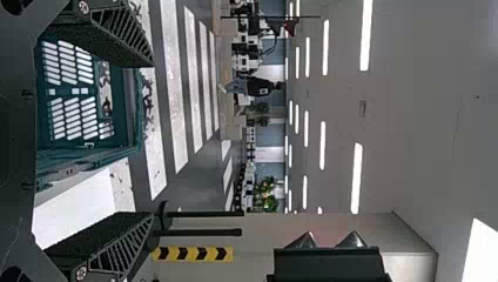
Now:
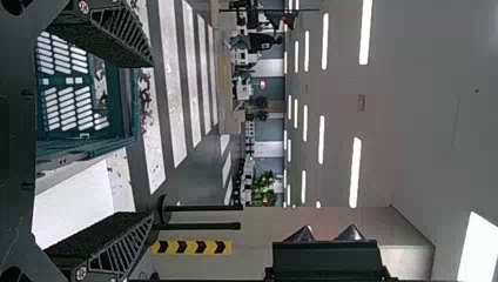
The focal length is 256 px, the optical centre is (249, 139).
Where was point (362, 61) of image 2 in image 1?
[363, 67]
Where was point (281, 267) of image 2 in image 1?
[282, 274]
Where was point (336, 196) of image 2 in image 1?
[338, 202]
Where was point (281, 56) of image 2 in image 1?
[282, 62]
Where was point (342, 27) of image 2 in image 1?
[342, 34]
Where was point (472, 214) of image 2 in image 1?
[475, 220]
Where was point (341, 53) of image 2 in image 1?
[341, 59]
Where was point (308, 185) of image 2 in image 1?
[309, 190]
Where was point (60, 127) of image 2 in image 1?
[65, 136]
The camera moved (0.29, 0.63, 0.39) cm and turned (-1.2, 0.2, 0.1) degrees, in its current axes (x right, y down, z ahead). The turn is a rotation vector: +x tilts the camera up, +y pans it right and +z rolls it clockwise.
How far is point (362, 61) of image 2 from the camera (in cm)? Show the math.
Match in image 1: (363, 67)
Lens distortion: small
Without the rotation = (363, 67) rotated by (1.2, -0.2, -0.1) degrees = (362, 61)
Disparity in x = 362 - 362 = 0 px, too small to triangulate
Depth ≈ 383.5 cm
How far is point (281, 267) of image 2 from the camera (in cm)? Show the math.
Match in image 1: (282, 274)
Lens distortion: small
Without the rotation = (282, 274) rotated by (1.2, -0.2, -0.1) degrees = (281, 267)
Disparity in x = 281 - 281 = 0 px, too small to triangulate
Depth ≈ 168.5 cm
